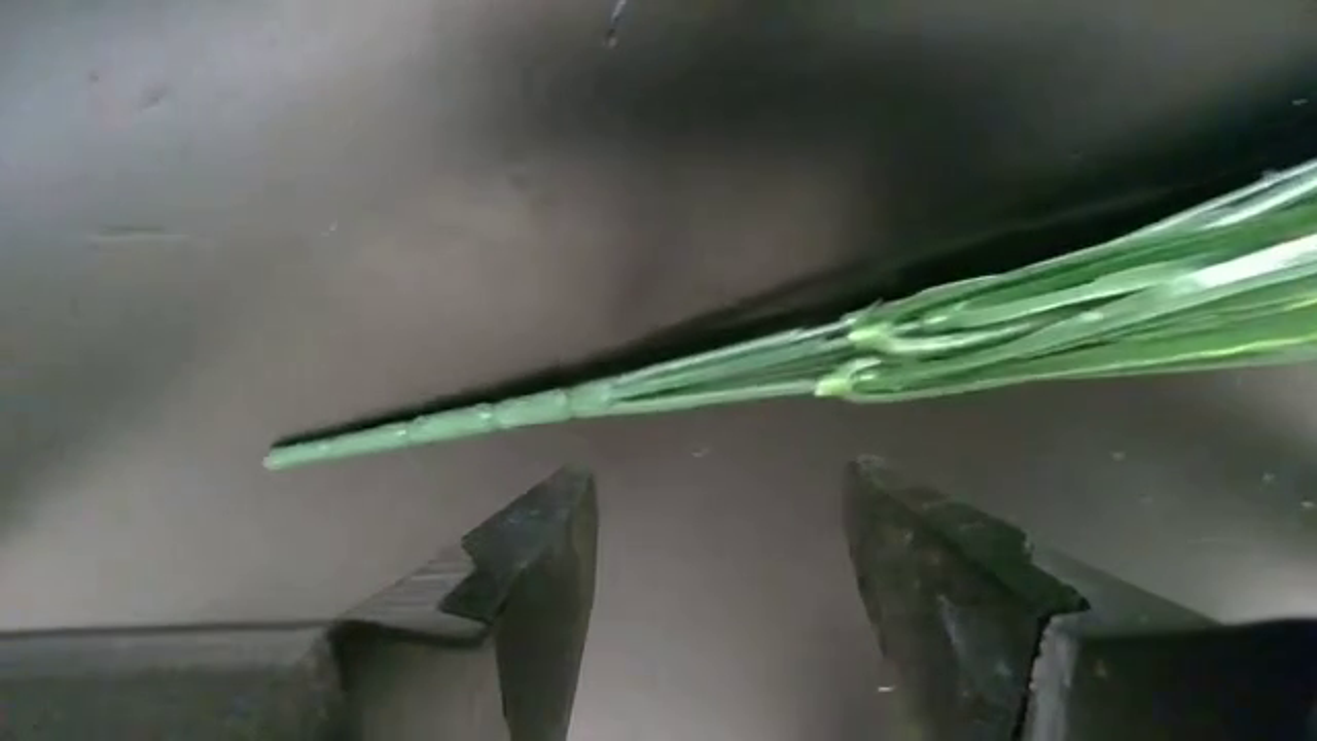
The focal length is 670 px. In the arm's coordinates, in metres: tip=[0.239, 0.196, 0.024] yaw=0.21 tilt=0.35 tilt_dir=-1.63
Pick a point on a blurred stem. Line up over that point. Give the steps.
Blurred stem: at (832, 383)
Spot straight below the gripper: (738, 386)
Offset right in the image ≈ 0.016 m
Offset up in the image ≈ 0.005 m
Image right, in the arm's axes = (cos(yaw), sin(yaw)) = (cos(0.21), sin(0.21)) = (0.978, 0.208)
Image up, in the arm's axes = (-sin(yaw), cos(yaw)) = (-0.208, 0.978)
Move = offset right * image right + offset up * image up = 0.016 * (0.978, 0.208) + 0.005 * (-0.208, 0.978) = (0.015, 0.008) m
Target = tip + move = (0.239, 0.196) + (0.015, 0.008) = (0.254, 0.204) m
Distance to move = sqrt(0.015^2 + 0.008^2) = 0.017 m
Lined up before the move (within 0.02 m)? 0.017 < 0.02, so yes
